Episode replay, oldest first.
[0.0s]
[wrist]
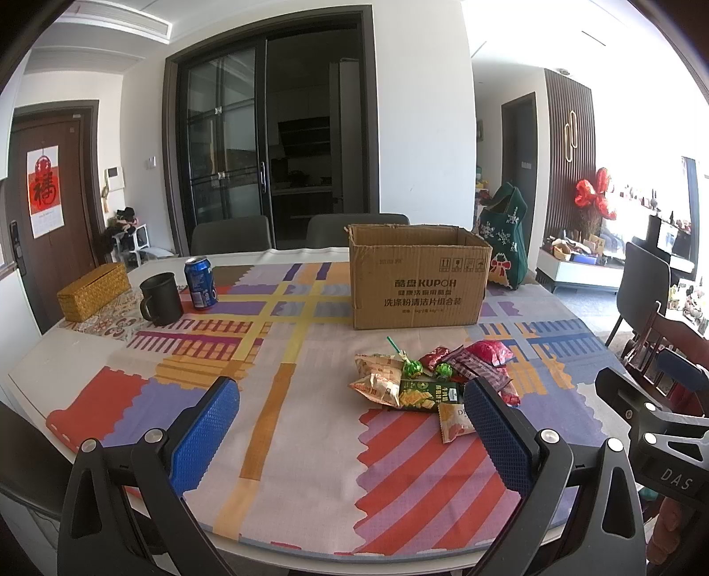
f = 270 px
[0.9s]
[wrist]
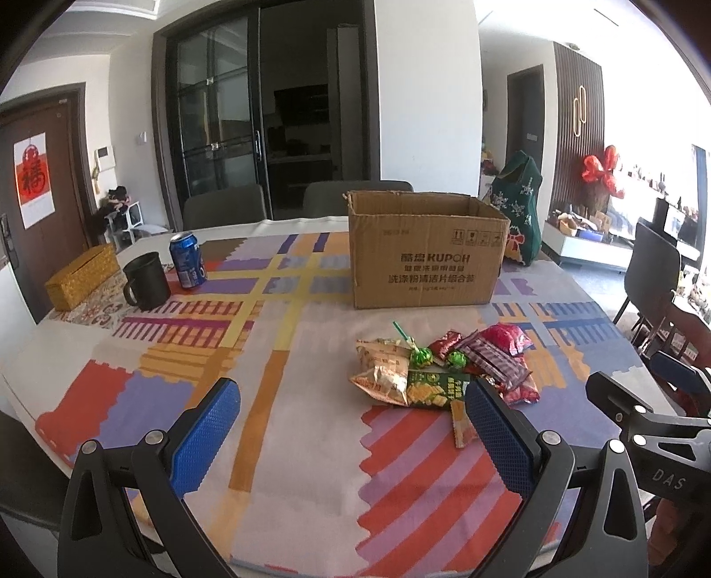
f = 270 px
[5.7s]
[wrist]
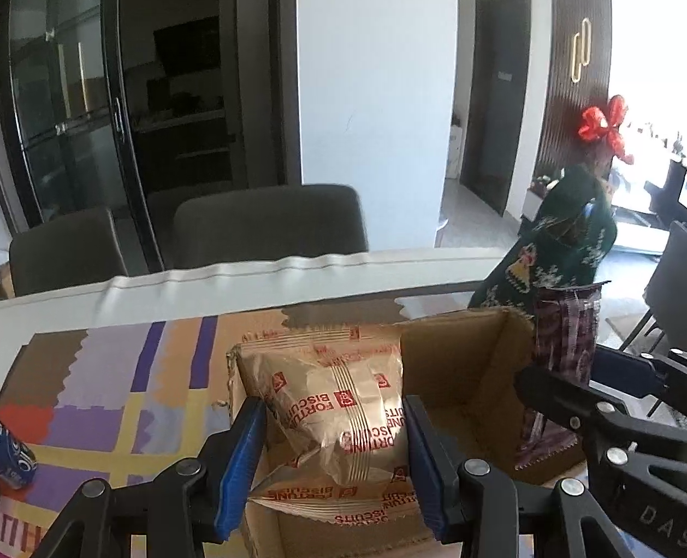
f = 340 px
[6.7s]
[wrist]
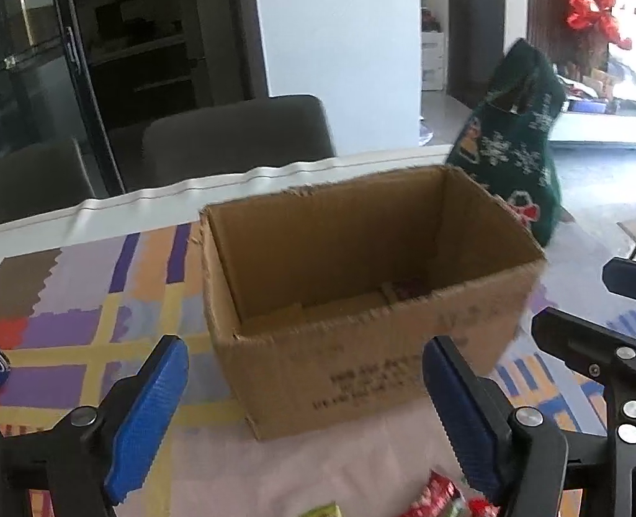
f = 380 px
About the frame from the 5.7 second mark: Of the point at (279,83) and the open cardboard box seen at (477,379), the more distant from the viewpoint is the point at (279,83).
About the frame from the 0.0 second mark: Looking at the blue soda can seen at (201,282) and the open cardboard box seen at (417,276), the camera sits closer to the open cardboard box.
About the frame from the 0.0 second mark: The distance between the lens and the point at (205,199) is 68.6 inches.
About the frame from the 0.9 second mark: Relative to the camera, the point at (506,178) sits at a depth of 19.2 inches.
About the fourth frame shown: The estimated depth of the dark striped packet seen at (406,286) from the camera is 16.2 inches.
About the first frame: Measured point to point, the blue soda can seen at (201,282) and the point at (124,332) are 9.3 inches apart.
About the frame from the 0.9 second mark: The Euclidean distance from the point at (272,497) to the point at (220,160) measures 77.4 inches.
